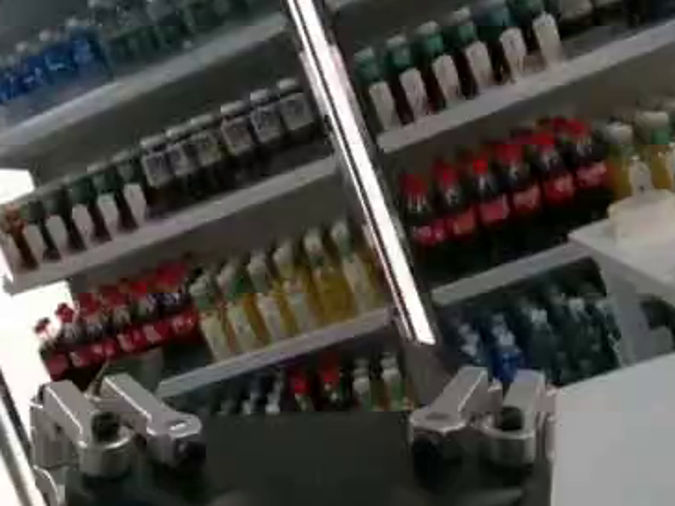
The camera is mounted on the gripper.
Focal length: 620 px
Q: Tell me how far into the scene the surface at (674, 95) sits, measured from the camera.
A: 5.3 ft.
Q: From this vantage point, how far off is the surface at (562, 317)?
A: 4.5 ft.
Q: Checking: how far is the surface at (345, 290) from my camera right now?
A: 4.6 ft.
